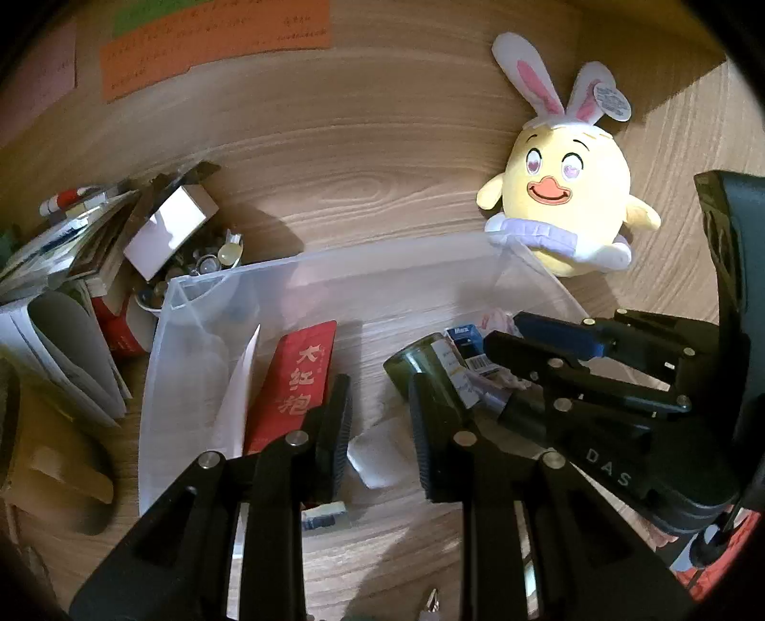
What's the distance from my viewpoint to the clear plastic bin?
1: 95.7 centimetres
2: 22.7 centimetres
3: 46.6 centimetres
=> 2
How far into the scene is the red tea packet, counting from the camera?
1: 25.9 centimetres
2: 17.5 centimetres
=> 2
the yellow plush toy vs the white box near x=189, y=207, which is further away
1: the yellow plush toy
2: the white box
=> 1
